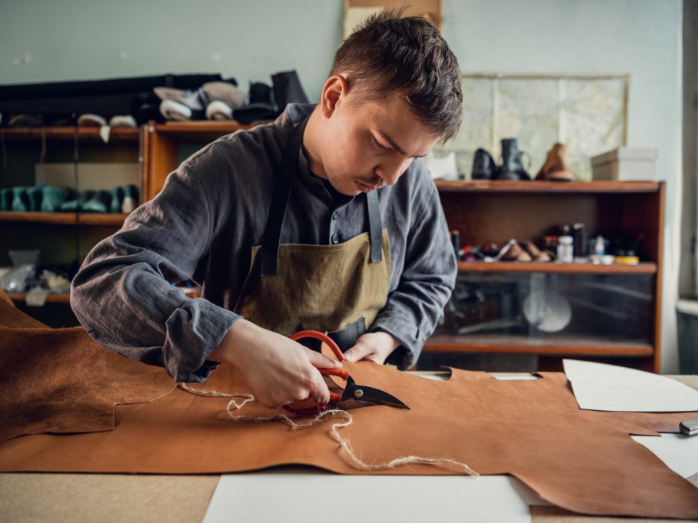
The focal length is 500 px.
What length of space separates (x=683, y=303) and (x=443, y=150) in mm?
1547

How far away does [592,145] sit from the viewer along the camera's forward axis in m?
2.90

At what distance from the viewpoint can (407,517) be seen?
575 millimetres

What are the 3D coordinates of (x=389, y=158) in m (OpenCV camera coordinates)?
(0.08, -0.20, 0.98)

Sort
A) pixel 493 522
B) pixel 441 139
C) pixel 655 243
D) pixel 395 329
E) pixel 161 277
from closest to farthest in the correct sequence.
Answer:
pixel 493 522, pixel 161 277, pixel 441 139, pixel 395 329, pixel 655 243

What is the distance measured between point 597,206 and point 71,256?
3.19 meters

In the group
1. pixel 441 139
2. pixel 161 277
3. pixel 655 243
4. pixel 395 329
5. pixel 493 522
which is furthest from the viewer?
pixel 655 243

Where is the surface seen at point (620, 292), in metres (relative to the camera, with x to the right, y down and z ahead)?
(1.40, 0.16, 2.63)

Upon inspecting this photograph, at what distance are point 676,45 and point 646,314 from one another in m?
1.55

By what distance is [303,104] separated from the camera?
1.27m

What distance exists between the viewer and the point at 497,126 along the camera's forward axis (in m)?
2.93

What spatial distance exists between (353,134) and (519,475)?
0.64m

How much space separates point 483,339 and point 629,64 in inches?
70.9

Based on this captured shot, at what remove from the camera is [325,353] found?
1033 mm

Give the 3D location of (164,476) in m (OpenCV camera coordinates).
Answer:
(-0.24, 0.28, 0.64)

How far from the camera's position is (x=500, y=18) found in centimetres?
291

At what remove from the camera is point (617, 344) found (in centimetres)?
260

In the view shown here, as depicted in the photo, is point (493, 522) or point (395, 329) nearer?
point (493, 522)

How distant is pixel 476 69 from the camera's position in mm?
2923

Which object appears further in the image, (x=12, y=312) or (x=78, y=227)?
(x=78, y=227)

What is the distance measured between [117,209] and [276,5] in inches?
59.1

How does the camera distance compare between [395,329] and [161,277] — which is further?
[395,329]

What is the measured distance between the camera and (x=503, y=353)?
2.98 meters
